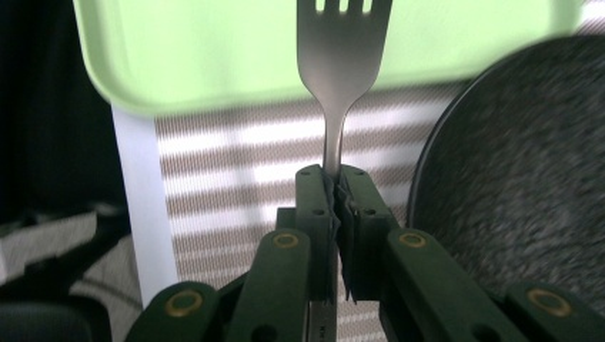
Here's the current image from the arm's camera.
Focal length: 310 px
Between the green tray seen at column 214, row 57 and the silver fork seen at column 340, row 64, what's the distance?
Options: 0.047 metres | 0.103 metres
0.103 metres
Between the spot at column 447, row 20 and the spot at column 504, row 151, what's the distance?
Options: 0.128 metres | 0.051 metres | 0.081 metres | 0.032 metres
0.081 metres
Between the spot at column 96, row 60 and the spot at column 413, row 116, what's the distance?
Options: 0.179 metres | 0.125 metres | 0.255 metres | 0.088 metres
0.179 metres
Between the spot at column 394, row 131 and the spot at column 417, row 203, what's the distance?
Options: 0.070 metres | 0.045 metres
0.045 metres
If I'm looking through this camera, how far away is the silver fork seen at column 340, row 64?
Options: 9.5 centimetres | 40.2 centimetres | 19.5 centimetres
9.5 centimetres
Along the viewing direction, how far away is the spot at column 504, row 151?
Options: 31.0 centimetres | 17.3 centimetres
17.3 centimetres
